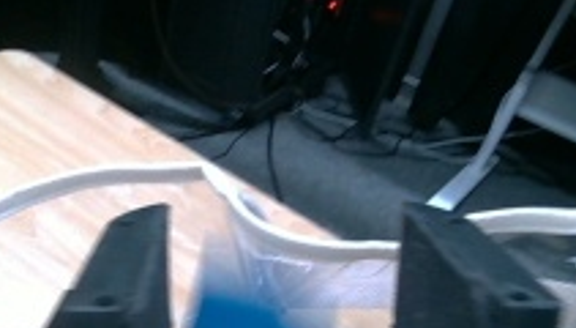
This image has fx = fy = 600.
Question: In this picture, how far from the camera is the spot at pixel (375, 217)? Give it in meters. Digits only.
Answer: 1.65

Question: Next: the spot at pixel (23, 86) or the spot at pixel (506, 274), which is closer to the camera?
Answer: spot at pixel (506, 274)

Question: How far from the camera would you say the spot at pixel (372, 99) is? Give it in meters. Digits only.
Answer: 1.83

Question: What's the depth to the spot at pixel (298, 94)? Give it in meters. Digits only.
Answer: 2.03

